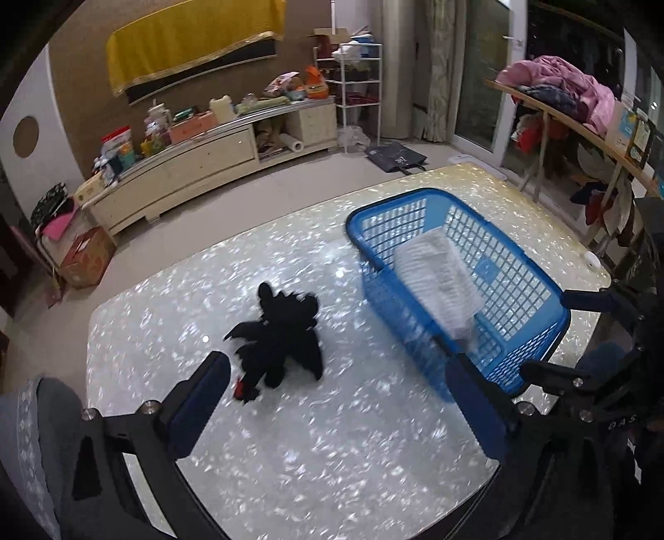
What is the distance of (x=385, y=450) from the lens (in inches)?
9.78

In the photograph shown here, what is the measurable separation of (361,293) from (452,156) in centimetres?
185.1

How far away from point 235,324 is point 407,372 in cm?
26.3

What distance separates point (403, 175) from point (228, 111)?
45.29 inches

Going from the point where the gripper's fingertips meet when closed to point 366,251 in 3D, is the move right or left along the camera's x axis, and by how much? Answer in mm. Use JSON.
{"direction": "right", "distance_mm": 33}

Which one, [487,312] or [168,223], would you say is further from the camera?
[168,223]

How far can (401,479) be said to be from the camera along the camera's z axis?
0.222 meters

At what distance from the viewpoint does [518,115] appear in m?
1.212

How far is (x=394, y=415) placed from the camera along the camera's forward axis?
0.276 m

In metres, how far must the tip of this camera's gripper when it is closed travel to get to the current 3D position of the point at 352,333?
0.228

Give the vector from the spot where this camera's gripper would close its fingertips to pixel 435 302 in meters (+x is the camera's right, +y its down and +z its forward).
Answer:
(0.117, -0.006, 0.149)

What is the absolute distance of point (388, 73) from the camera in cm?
139.2

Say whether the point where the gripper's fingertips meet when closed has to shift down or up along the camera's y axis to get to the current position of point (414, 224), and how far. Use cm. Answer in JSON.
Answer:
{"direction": "up", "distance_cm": 11.5}

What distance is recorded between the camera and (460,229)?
333 millimetres

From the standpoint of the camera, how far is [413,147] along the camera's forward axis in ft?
5.801

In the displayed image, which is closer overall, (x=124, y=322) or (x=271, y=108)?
(x=124, y=322)

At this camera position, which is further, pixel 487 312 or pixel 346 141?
pixel 346 141

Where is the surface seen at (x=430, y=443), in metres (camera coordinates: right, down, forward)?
(0.116, 0.203, 0.247)

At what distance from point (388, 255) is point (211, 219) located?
1.229 meters

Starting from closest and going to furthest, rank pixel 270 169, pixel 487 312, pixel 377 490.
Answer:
pixel 377 490
pixel 487 312
pixel 270 169

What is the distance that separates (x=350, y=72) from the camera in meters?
1.272

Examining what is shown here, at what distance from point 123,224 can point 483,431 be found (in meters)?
1.824

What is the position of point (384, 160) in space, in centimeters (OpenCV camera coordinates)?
(32.5, -77.8, 153.8)

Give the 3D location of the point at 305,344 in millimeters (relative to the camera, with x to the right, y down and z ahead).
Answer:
(-40, 88, 325)

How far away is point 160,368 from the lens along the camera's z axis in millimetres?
317

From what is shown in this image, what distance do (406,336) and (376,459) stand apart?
0.157 metres

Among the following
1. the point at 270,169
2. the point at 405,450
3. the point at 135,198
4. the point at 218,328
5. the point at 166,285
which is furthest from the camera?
the point at 270,169
